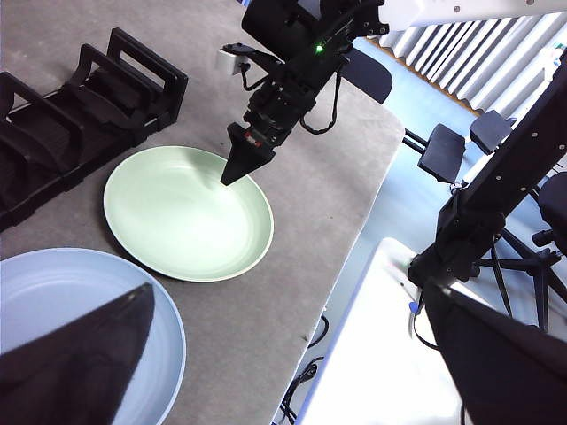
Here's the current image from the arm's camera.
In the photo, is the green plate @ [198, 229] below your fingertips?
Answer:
No.
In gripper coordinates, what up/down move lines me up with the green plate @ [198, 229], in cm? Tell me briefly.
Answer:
It's 12 cm down.
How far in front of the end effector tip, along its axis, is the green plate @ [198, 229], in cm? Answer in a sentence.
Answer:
For the fingertips to be even with the green plate @ [198, 229], the arm must advance 34 cm.
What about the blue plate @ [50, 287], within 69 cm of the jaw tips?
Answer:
Yes.
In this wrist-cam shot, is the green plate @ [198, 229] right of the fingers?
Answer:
No.
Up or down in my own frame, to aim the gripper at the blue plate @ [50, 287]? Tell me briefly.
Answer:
Move the gripper down.
